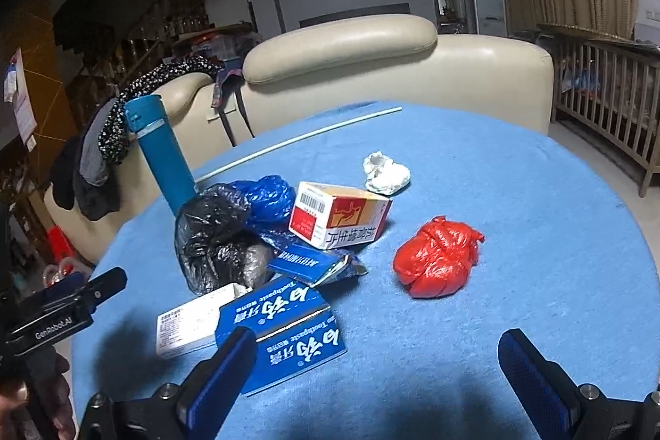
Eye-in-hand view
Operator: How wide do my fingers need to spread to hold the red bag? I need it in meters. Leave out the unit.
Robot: 0.073
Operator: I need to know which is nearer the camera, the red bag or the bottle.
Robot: red bag
